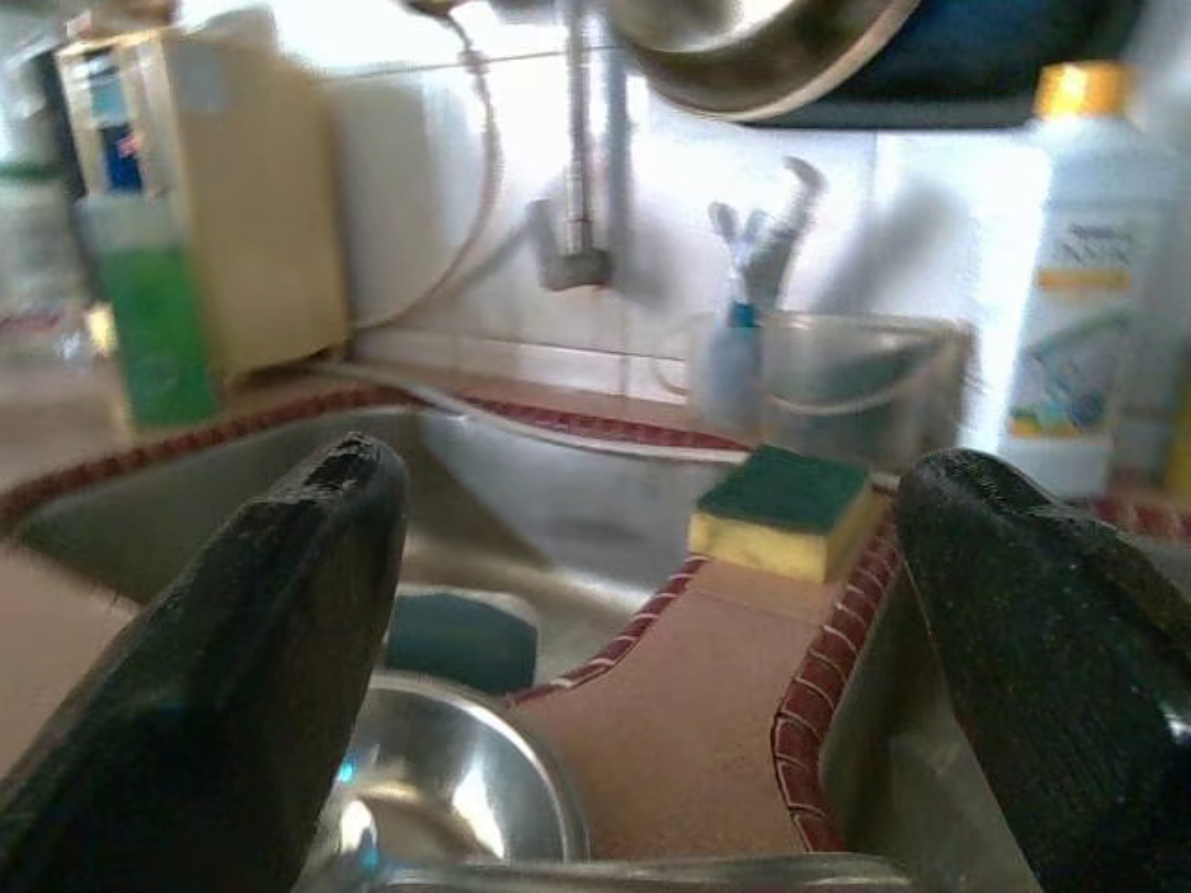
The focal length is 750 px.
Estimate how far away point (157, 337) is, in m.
0.541
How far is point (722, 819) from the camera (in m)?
0.212
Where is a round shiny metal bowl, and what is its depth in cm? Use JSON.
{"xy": [734, 60], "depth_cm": 45.3}
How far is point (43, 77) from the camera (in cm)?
66.5
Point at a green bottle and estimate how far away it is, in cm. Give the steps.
Pixel: (142, 265)
Edges: (124, 196), (182, 423)
Size in the image = √((182 - 124)² + (423 - 196)²) = 234 px
Actual size ≈ 16.5 cm
Distance from the camera = focal length × actual size / size in the image = 750 × 16.5 / 234 = 52.9 cm
